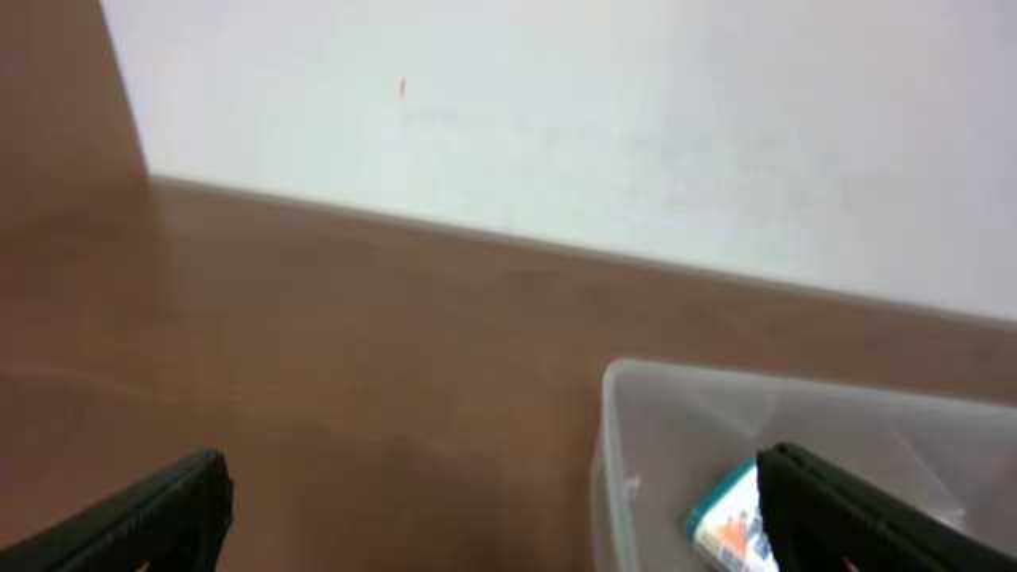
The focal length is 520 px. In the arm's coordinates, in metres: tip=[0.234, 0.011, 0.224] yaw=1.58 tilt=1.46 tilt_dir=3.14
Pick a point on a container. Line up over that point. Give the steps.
Container: at (690, 420)
Spot straight below the gripper: below the image
Offset right in the image ≈ 0.151 m
Offset up in the image ≈ 0.194 m
Image right, in the arm's axes = (cos(yaw), sin(yaw)) = (cos(1.58), sin(1.58)) = (-0.009, 1.000)
Image up, in the arm's axes = (-sin(yaw), cos(yaw)) = (-1.000, -0.009)
Move = offset right * image right + offset up * image up = 0.151 * (-0.009, 1.000) + 0.194 * (-1.000, -0.009) = (-0.195, 0.149) m
New position = tip + move = (0.234, 0.011) + (-0.195, 0.149) = (0.039, 0.160) m
Length of the move = sqrt((-0.195)^2 + 0.149^2) = 0.245 m
Lined up to begin with (within 0.02 m)? 0.245 >= 0.02, so no
